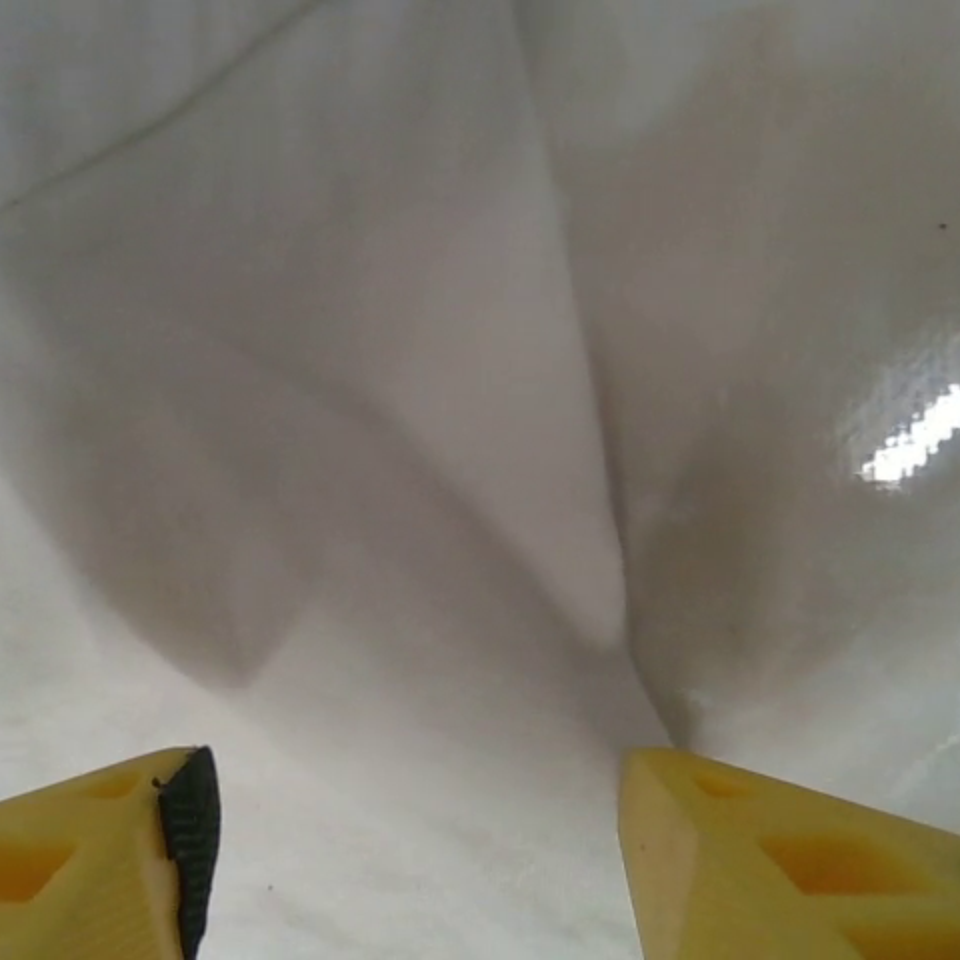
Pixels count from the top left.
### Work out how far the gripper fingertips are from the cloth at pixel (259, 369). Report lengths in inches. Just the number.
2.2

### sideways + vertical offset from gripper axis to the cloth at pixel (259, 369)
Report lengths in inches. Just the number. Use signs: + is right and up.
[-0.8, 1.6]

